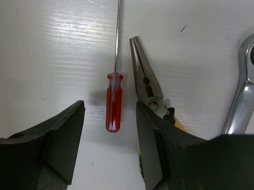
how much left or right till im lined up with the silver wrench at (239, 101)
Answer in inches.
right 4.5

